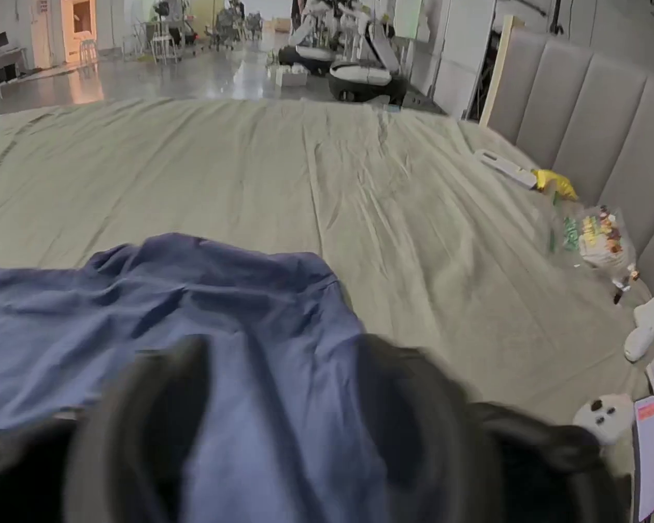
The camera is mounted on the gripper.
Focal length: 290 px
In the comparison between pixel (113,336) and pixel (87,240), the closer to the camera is pixel (113,336).
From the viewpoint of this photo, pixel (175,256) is 23 cm away.
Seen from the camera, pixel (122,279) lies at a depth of 21 cm.
